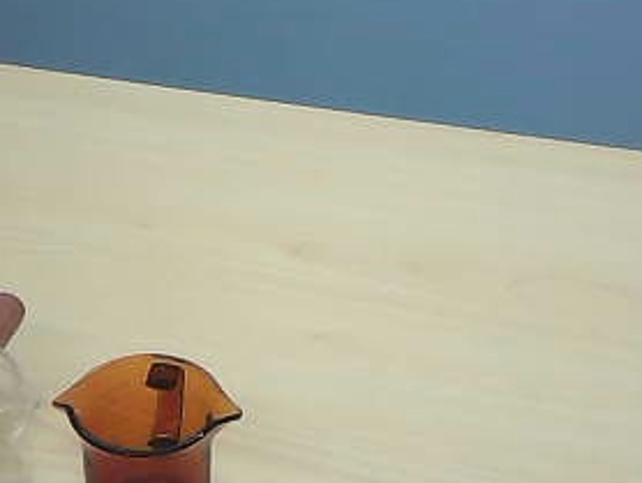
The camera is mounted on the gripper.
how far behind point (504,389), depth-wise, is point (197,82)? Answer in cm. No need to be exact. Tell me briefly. Subtracting the depth of point (504,389) from that of point (197,82) gives 144 cm.
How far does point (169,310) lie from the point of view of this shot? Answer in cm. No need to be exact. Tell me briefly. In camera coordinates, point (169,310) has a depth of 56 cm.
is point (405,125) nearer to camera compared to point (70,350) No.
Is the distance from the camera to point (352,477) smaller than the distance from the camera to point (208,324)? Yes.
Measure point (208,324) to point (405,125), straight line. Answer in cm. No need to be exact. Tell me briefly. Measured point to point, point (208,324) and point (405,125) are 28 cm apart.
